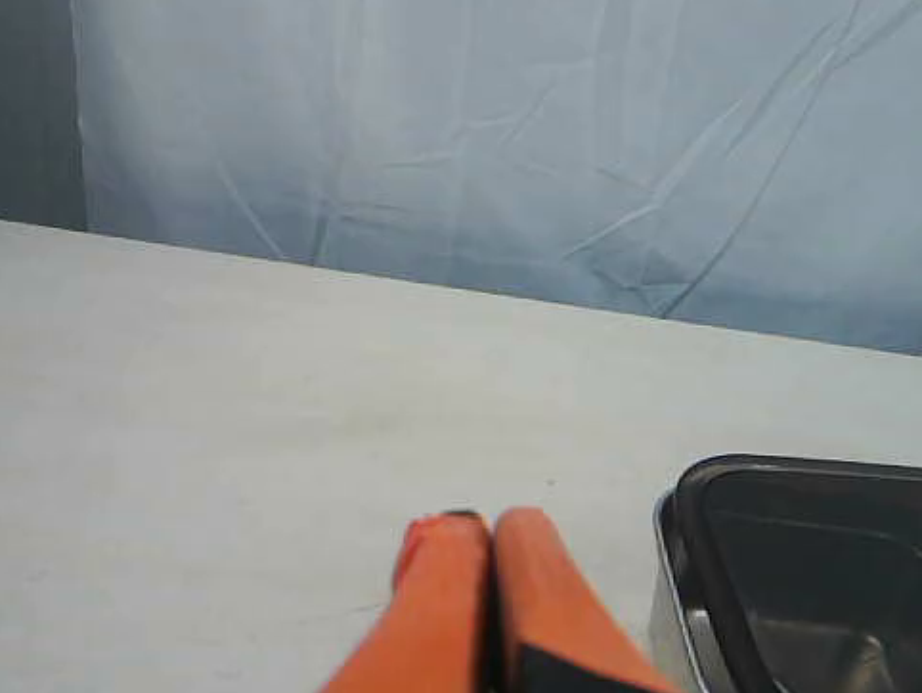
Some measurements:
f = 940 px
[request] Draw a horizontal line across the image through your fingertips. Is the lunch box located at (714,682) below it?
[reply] Yes.
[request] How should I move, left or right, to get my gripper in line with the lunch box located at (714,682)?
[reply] Right.
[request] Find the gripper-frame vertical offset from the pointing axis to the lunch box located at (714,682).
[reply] Down by 129 millimeters.
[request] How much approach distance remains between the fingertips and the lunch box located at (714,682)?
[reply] About 132 millimeters.
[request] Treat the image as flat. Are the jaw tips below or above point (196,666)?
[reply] Above.
